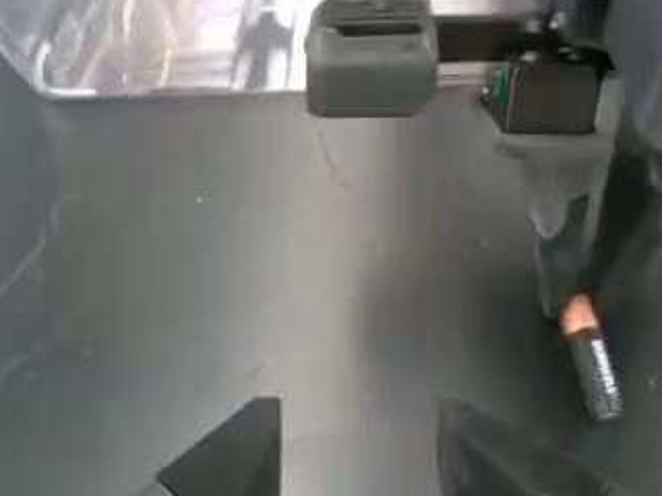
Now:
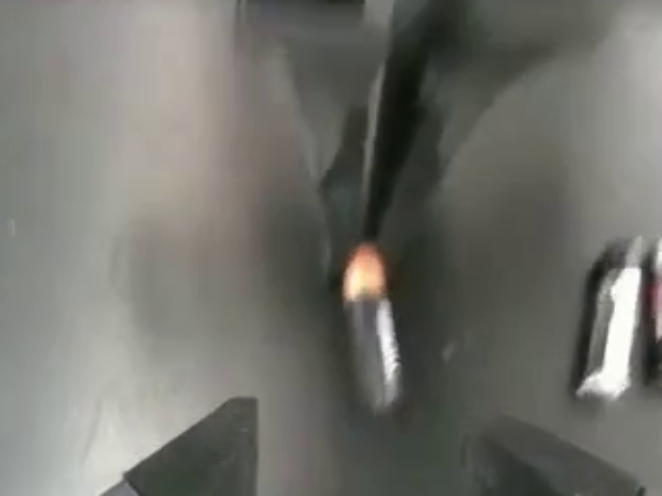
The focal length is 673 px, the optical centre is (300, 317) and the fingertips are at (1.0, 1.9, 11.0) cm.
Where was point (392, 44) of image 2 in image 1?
[616, 145]
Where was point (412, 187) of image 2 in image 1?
[631, 257]
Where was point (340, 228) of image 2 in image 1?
[558, 280]
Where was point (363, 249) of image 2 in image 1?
[579, 297]
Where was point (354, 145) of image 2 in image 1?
[578, 219]
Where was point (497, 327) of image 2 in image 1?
out of view
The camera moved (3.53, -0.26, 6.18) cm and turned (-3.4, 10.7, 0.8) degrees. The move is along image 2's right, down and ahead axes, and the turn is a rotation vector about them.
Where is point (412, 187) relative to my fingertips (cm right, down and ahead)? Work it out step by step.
Match in image 1: (631, 257)
Lens distortion: small
Corrected for the turn = (631, 257) rotated by (3.4, -10.7, -0.8) degrees = (487, 218)
Parallax in x = 487 - 412 = 75 px
Pixels from centre = 487 - 300 = 187 px
Depth = (focal length * move right - pixels from centre * move ahead) / parallax = (673 * 3.53 - 187 * 6.18) / 75 = (2375.69 - 1155.66) / 75 = 1220.03 / 75 = 16.3 cm
Right of the camera = (x - centre x) * depth / focal length = (412 - 300) * 16.3 / 673 = 2.7 cm
Down from the camera = (y - centre y) * depth / focal length = (187 - 317) * 16.3 / 673 = -3.1 cm
Offset = (right, down, depth) - fingertips = (2.7, -3.1, 16.3) - (1.0, 1.9, 11.0) = (1.7, -5.0, 5.3) cm
Between the fingers? no
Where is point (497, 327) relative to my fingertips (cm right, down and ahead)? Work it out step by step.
Match in image 1: out of view, so can't triangulate
Depth by eye ~ 19.1 cm
Right of the camera = (x - centre x) * depth / focal length = (497 - 300) * 19.1 / 673 = 5.6 cm
Down from the camera = (y - centre y) * depth / focal length = (327 - 317) * 19.1 / 673 = 0.3 cm
Offset = (right, down, depth) - fingertips = (5.6, 0.3, 19.1) - (1.0, 1.9, 11.0) = (4.6, -1.6, 8.1) cm
Between the fingers? no
